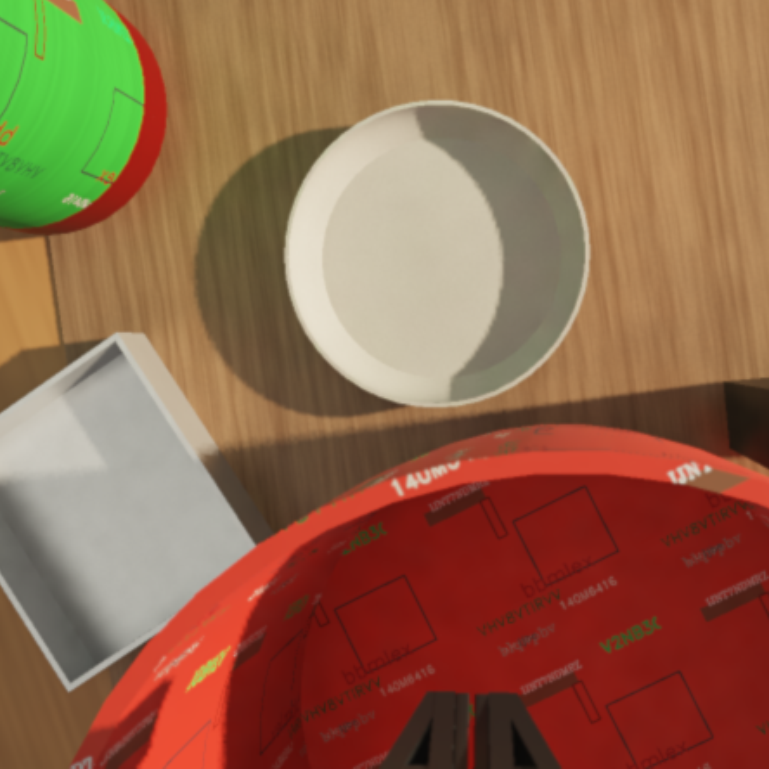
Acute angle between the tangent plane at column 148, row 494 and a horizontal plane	0°
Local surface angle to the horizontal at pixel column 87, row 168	90°
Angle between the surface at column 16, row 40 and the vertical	0°
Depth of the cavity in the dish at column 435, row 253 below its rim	1 centimetre
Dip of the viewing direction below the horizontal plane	79°
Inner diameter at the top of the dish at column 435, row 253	8 centimetres
